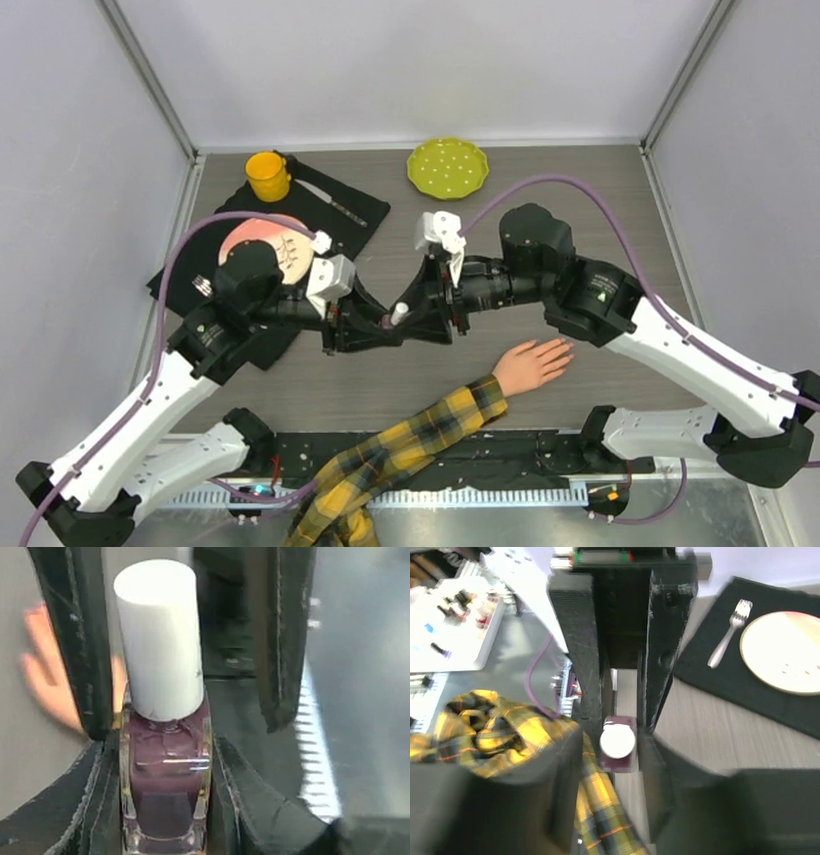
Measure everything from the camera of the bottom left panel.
1. what is distance of point (195, 615) to the camera
approximately 0.099 m
2. In three-dimensional space, how far apart are the small polish bottle at (163, 784) and point (392, 602)?
approximately 0.609 m
3. How far back from the lens is the small polish bottle at (163, 784)?
approximately 0.109 m
4. What is the true 3D distance from point (148, 820) to point (19, 734)?
approximately 0.401 m
5. i need the depth for point (392, 602)
approximately 0.651 m
6. Does point (209, 555) lie farther from the camera than point (189, 843)? (Y/N)
Y
7. Which is closer to where the photo was taken from, point (148, 820) or point (401, 795)?
point (148, 820)
